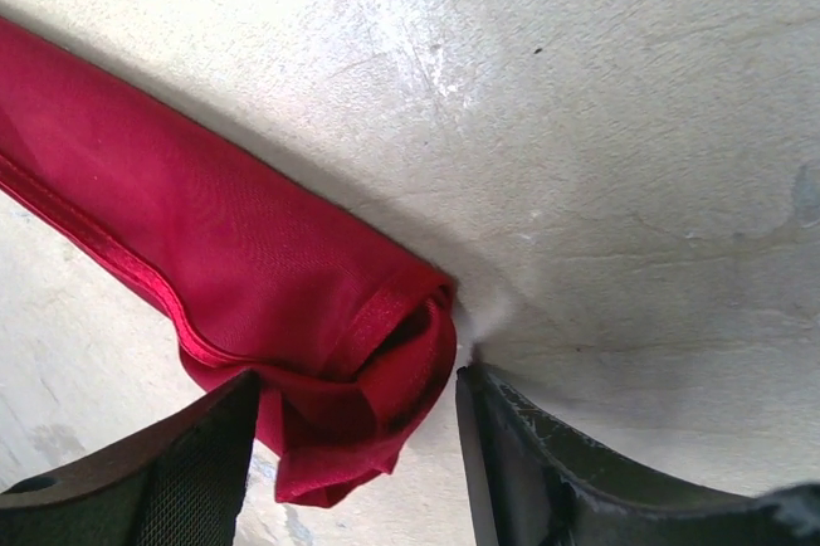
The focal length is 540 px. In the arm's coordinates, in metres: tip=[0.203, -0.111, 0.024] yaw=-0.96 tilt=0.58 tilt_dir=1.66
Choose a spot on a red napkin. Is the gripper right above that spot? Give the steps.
Red napkin: at (296, 297)
Where the gripper would land: (367, 382)
Error right in the image ≈ -0.020 m
Error up in the image ≈ 0.022 m
Image right, in the arm's axes = (cos(yaw), sin(yaw)) = (cos(-0.96), sin(-0.96)) = (0.574, -0.819)
Image up, in the arm's axes = (-sin(yaw), cos(yaw)) = (0.819, 0.574)
Move = error right × image right + error up × image up = -0.020 × (0.574, -0.819) + 0.022 × (0.819, 0.574) = (0.007, 0.029) m
Target = tip + move = (0.203, -0.111) + (0.007, 0.029) = (0.210, -0.082) m
Length of the move = √(0.007² + 0.029²) = 0.030 m
Lined up (within 0.02 m)? 0.030 ≥ 0.02, so no
